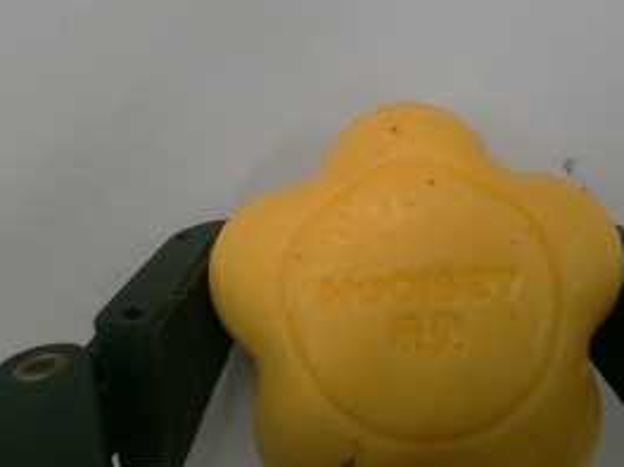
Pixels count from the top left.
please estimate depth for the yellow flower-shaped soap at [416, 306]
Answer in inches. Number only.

2.5

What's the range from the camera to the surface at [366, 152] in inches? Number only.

2.8

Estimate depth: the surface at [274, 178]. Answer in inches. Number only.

4.5

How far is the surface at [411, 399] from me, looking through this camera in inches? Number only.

2.4

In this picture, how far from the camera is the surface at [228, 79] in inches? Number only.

4.7

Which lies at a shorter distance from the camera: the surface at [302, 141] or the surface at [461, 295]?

surface at [461, 295]

